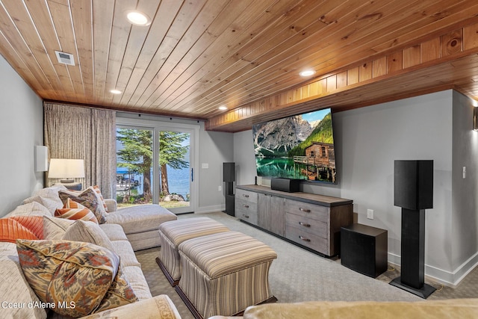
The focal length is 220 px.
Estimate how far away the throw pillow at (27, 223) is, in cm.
154.4
